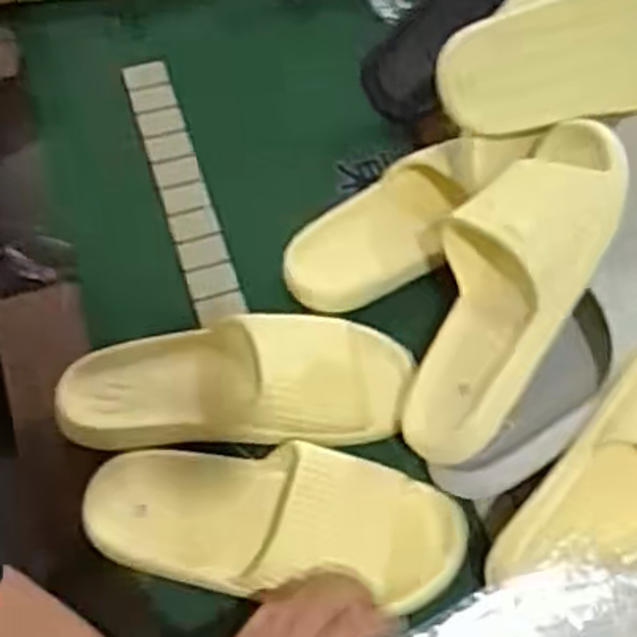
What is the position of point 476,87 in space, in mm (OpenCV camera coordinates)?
(114, -166, 691)

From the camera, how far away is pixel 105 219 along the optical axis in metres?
0.913

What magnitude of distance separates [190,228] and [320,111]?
166mm

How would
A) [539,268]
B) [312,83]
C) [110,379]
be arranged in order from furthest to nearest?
[312,83], [110,379], [539,268]

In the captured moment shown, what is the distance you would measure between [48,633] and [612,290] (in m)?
0.409

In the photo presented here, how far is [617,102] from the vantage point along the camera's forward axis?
71.7cm

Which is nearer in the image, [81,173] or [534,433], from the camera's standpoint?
[534,433]

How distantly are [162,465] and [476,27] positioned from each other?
0.385 meters

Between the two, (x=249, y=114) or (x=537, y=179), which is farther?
(x=249, y=114)

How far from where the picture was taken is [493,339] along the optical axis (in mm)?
664

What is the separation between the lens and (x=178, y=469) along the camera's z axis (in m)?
0.683

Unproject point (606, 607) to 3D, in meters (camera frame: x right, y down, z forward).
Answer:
(0.182, 0.183, 0.592)

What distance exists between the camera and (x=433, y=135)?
842mm

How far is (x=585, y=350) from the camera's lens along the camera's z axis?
0.638 meters

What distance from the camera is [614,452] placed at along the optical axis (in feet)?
1.955

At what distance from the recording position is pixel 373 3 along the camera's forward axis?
0.933 meters

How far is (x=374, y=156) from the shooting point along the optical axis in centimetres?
86.2

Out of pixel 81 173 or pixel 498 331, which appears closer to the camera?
pixel 498 331

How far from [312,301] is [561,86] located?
0.838 feet

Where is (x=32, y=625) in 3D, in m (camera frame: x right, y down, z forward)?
(-0.138, 0.148, 0.472)

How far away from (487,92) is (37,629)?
0.465 m

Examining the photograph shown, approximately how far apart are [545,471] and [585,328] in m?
0.100

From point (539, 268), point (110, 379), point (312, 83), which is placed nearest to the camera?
point (539, 268)
